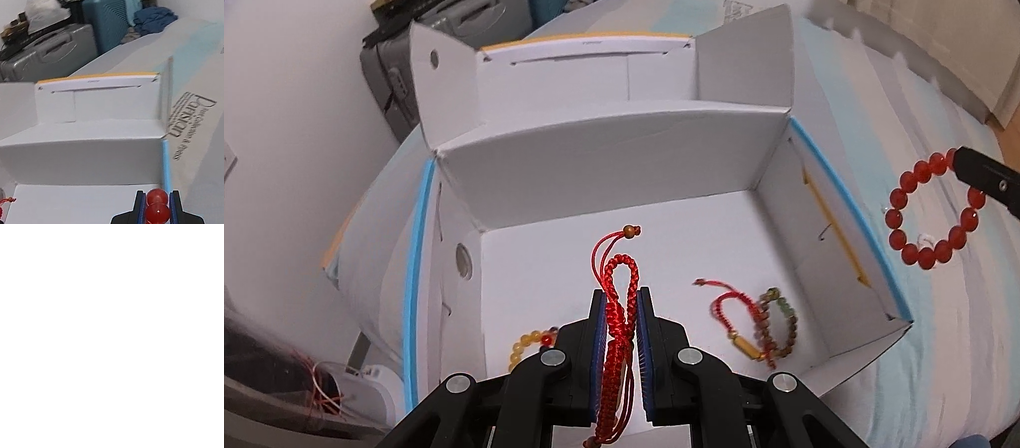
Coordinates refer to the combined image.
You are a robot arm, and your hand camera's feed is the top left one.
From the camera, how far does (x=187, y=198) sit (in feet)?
1.103

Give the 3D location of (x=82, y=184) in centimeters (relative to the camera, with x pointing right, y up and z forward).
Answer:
(-6.3, -13.8, 40.1)

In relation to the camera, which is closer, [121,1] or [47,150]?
[47,150]

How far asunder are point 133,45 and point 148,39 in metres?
0.090

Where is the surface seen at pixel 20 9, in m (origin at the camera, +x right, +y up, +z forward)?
(-0.468, 0.507, 0.895)

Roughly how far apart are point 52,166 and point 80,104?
8.74 inches

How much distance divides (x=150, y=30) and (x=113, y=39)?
0.664ft

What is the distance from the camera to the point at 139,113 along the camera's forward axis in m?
0.539

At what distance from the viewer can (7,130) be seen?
437 mm

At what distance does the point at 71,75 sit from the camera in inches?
35.05

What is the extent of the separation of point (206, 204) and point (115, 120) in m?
0.308

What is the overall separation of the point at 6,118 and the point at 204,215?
0.446 metres

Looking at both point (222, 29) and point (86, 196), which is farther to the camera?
point (222, 29)

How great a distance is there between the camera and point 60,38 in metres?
0.861

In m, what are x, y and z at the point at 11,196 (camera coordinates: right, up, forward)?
(-0.229, -0.169, 0.404)

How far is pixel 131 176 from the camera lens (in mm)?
368

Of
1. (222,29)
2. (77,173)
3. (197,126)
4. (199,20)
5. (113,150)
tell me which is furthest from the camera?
(199,20)

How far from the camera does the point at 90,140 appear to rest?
0.328 meters

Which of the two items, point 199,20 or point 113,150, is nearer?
point 113,150

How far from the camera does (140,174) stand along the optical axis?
361 millimetres

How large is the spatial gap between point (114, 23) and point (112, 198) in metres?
0.904

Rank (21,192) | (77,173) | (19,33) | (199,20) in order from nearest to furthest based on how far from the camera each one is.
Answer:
(77,173) < (21,192) < (19,33) < (199,20)

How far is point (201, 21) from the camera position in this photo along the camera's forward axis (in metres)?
1.053
